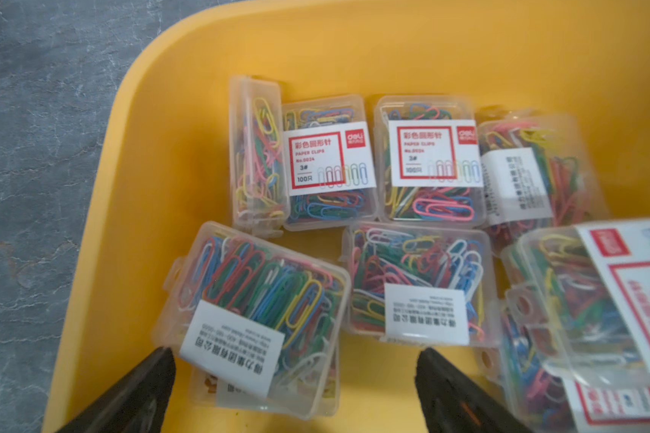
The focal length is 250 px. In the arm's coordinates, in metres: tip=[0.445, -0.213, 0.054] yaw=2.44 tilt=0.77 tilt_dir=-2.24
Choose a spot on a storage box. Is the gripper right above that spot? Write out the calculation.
Storage box: at (171, 139)
Spot straight below the gripper: (296, 356)
Error right in the image ~ -0.059 m
Error up in the image ~ 0.087 m
Image right, in the arm's axes = (cos(yaw), sin(yaw)) = (cos(2.44), sin(2.44)) = (-0.764, 0.645)
Image up, in the arm's axes = (-sin(yaw), cos(yaw)) = (-0.645, -0.764)
Move = error right * image right + error up * image up = -0.059 * (-0.764, 0.645) + 0.087 * (-0.645, -0.764) = (-0.011, -0.105) m
New position = tip + move = (0.445, -0.213) + (-0.011, -0.105) = (0.434, -0.318) m
Distance to move = sqrt((-0.011)**2 + (-0.105)**2) = 0.106 m
Lined up (within 0.02 m)? 0.106 >= 0.02, so no
